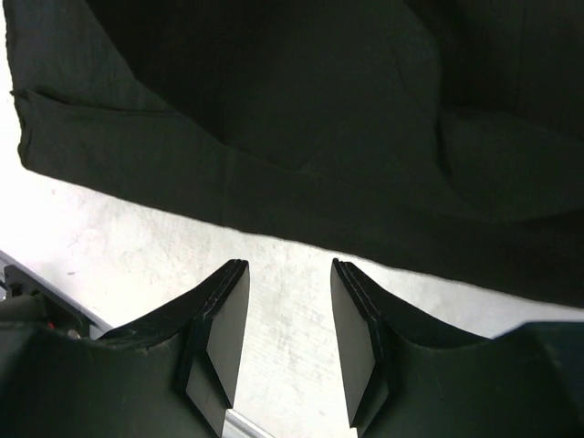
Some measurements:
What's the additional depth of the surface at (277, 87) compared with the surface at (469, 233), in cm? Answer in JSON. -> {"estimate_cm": 4}
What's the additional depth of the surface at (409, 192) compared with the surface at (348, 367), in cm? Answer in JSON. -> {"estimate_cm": 10}
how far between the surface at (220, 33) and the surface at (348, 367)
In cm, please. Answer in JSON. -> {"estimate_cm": 25}
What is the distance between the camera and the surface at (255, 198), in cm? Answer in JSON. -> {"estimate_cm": 28}
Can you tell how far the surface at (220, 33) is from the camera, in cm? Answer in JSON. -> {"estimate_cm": 26}
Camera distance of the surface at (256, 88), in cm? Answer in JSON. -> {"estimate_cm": 26}
